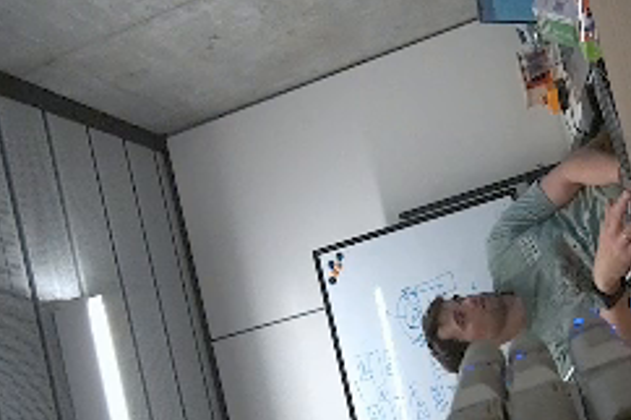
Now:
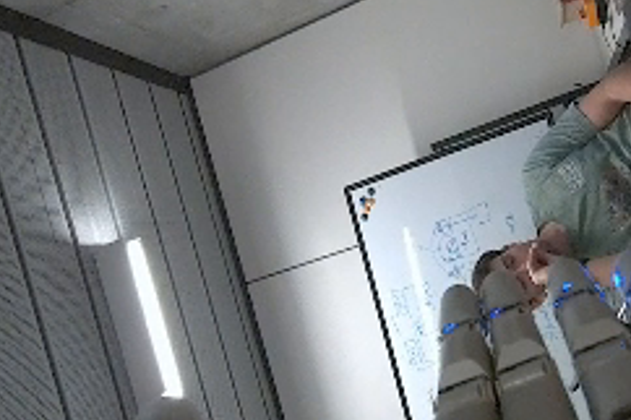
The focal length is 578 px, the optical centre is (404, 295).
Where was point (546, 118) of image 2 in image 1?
[510, 194]
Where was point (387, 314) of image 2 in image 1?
[350, 378]
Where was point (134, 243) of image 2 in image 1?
[96, 300]
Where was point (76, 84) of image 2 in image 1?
[49, 141]
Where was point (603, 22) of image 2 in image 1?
[564, 109]
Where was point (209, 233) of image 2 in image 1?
[176, 289]
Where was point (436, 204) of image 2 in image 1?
[403, 271]
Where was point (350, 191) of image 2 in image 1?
[319, 255]
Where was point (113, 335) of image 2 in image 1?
[66, 392]
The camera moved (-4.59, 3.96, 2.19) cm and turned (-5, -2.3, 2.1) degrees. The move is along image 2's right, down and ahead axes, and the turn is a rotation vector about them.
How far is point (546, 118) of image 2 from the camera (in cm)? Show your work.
In image 1: (510, 194)
Lens distortion: small, but non-square pixels can throw off triangulation
Depth by eye ≈ 203.5 cm
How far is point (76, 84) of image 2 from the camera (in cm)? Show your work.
In image 1: (49, 141)
Lens distortion: small, but non-square pixels can throw off triangulation
Depth by eye ≈ 197.0 cm
